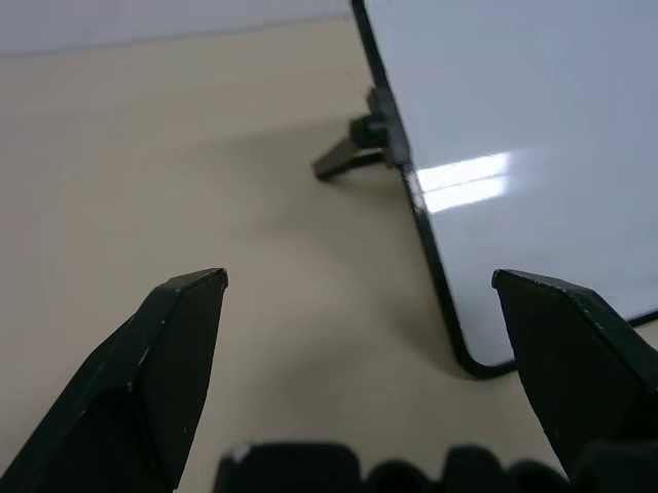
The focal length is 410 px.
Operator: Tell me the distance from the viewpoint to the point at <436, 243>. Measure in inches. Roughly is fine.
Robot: about 6 inches
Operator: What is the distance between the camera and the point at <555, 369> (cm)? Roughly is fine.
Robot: about 8 centimeters
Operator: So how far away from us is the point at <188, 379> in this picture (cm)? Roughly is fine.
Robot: about 8 centimeters
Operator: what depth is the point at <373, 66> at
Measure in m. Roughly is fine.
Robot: about 0.17 meters
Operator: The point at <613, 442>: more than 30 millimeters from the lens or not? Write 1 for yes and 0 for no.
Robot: 1
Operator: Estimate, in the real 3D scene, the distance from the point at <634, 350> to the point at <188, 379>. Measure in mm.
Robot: about 78 millimeters
